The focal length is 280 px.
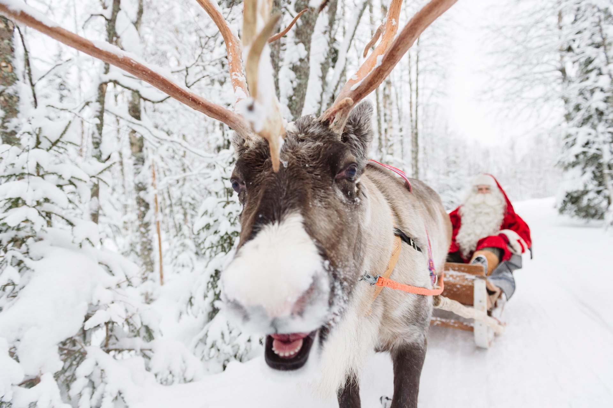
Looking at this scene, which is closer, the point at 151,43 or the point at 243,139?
the point at 243,139

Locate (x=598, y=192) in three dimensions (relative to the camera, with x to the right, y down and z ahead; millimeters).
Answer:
(11172, -458, 10578)

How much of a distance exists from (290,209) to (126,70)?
117 cm

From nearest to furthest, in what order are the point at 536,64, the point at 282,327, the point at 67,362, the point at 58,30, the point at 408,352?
1. the point at 282,327
2. the point at 58,30
3. the point at 408,352
4. the point at 67,362
5. the point at 536,64

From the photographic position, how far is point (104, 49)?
136cm

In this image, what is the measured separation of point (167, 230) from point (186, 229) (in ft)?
26.9

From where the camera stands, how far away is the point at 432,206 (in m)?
3.38

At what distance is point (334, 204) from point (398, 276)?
3.13ft

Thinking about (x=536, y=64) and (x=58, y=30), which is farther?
(x=536, y=64)

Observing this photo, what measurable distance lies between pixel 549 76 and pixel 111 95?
557 inches

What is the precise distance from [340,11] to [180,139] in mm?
6141

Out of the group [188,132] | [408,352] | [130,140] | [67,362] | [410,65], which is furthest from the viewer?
[188,132]

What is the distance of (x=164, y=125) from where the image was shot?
12.9 m

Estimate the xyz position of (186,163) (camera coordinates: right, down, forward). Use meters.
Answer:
(-2.39, -0.80, 5.51)

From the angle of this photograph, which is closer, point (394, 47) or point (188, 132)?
point (394, 47)

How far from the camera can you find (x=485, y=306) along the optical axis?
2.87m

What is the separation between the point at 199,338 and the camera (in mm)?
4305

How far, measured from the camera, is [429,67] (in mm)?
13641

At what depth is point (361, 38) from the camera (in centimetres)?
1001

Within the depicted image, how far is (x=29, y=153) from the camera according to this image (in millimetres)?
2283

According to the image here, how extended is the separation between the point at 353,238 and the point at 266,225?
517 millimetres

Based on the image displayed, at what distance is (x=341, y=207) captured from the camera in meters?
1.38

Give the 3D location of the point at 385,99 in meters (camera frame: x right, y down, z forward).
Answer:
(2.99, -3.96, 10.49)
